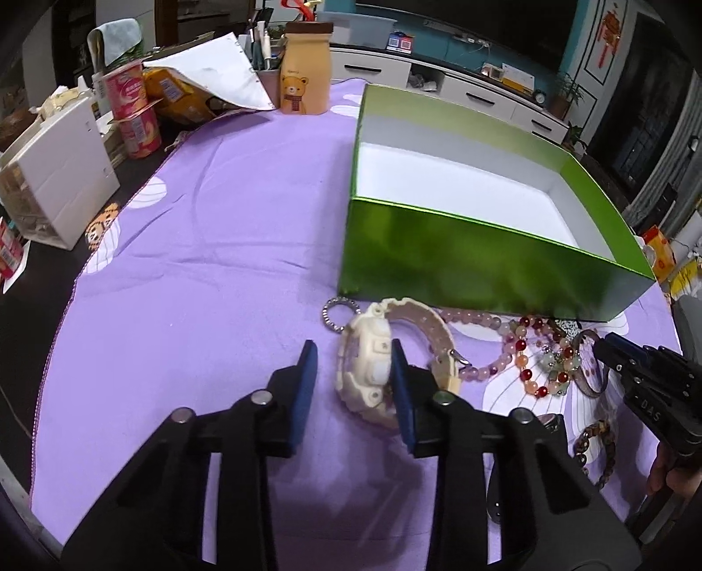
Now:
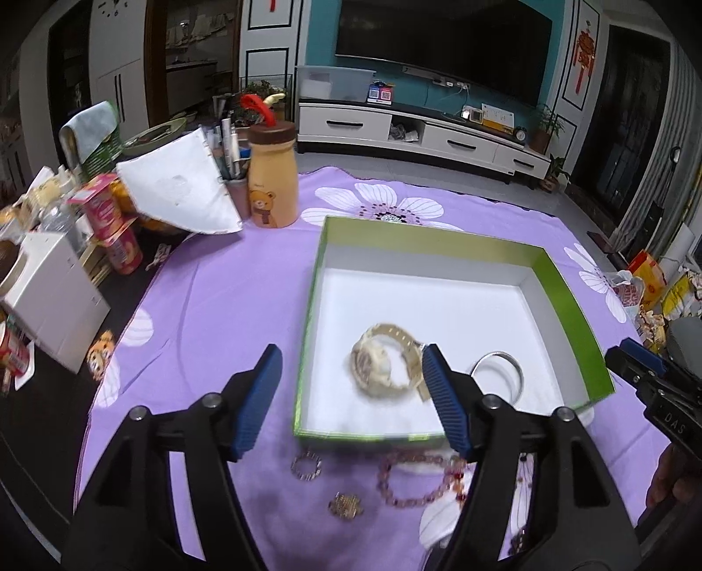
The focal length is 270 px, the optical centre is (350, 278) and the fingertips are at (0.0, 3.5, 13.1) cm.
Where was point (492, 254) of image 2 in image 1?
[525, 150]
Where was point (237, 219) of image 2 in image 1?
[268, 101]
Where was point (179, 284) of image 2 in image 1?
[200, 155]
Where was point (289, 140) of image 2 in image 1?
[326, 32]
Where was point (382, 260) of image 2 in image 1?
[419, 137]
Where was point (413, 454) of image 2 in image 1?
[463, 314]
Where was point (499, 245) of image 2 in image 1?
[531, 141]
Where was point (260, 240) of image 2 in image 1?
[289, 122]
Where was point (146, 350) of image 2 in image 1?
[155, 208]
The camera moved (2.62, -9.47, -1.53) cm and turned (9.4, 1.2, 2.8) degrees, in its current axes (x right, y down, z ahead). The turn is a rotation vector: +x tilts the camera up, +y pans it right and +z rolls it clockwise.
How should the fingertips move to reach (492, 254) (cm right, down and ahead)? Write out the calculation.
Match in image 1: (525, 150)
Lens distortion: too large to triangulate
Estimated depth ≈ 29.2 cm
Right of the camera ≈ 17.1 cm
Down from the camera ≈ -2.8 cm
Offset = (right, down, depth) - fingertips = (17.1, -2.8, 29.2) - (0.0, 3.5, 13.1) = (17.1, -6.3, 16.1) cm
Is that point where the fingertips would close? no
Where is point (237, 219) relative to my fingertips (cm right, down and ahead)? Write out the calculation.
Match in image 1: (268, 101)
Lens distortion: too large to triangulate
Estimated depth ≈ 32.3 cm
Right of the camera ≈ -14.7 cm
Down from the camera ≈ -7.6 cm
Offset = (right, down, depth) - fingertips = (-14.7, -7.6, 32.3) - (0.0, 3.5, 13.1) = (-14.7, -11.1, 19.2) cm
Is that point where the fingertips would close? no
